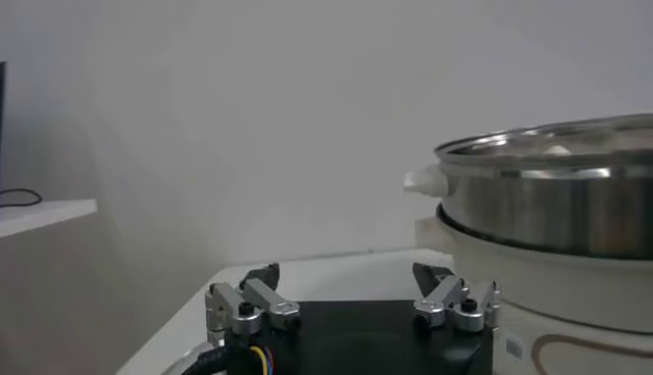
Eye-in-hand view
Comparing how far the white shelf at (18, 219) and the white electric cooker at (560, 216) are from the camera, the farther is the white shelf.
